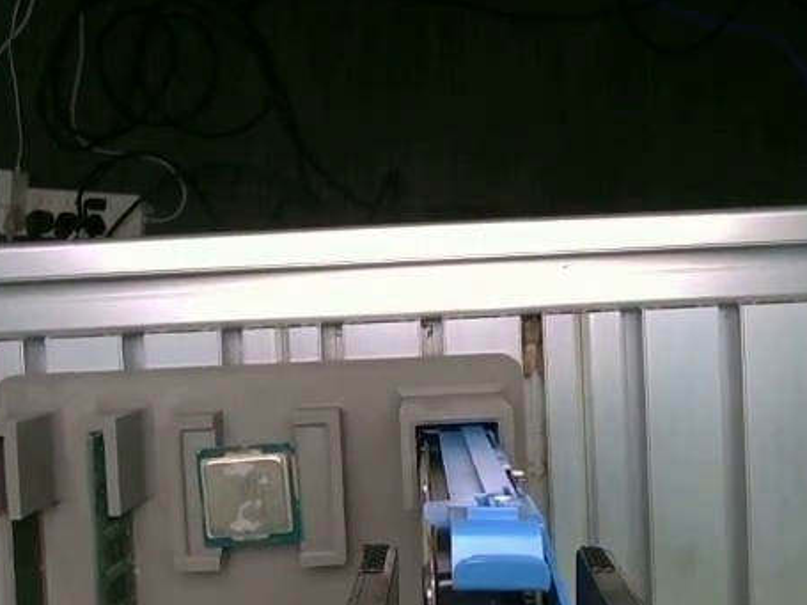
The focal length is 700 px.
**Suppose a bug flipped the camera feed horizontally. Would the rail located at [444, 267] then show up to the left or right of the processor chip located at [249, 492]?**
left

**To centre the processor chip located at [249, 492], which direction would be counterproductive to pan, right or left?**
right

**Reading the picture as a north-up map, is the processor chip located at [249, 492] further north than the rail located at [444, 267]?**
no

